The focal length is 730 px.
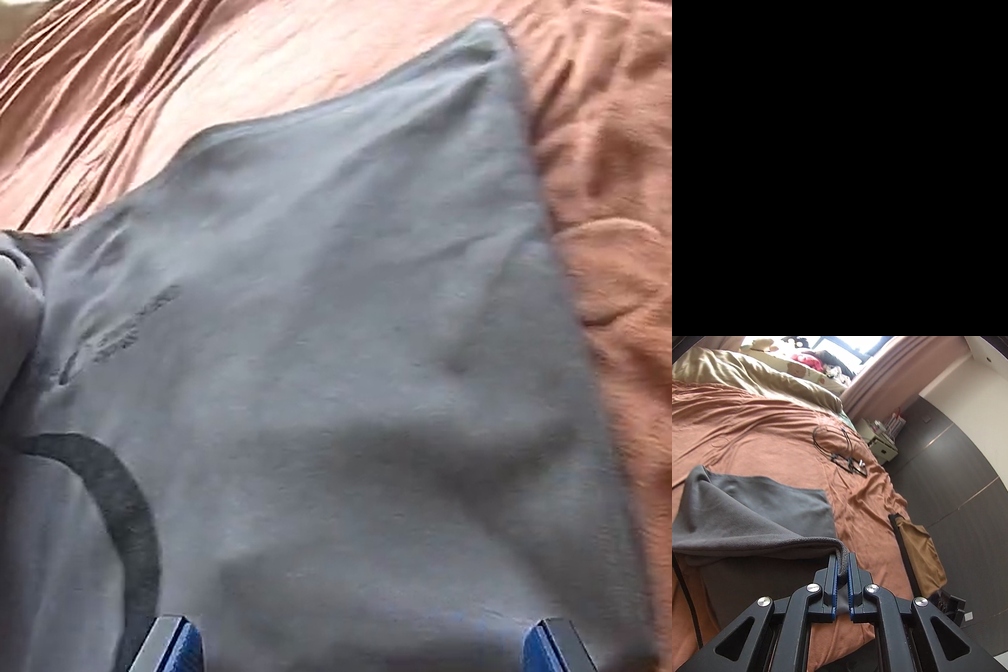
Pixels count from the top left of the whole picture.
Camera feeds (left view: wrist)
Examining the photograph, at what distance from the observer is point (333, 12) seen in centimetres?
53.2

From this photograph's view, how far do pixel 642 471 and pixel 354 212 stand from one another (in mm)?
159

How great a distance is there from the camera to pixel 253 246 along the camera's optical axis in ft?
1.112

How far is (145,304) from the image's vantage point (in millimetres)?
364

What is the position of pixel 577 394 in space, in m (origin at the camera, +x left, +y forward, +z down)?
(-0.074, 0.224, 0.017)

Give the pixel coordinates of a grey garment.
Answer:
[347, 388]

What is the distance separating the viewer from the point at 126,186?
0.521 m

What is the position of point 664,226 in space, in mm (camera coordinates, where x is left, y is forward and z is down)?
(-121, 261, -44)

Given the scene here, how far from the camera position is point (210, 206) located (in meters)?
0.378

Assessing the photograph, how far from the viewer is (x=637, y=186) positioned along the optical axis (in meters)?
0.279

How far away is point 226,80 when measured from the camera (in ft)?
1.801

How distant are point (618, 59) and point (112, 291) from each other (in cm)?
28.3

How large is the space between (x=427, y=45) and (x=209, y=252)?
0.193 m

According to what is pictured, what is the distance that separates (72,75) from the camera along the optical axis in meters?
0.730
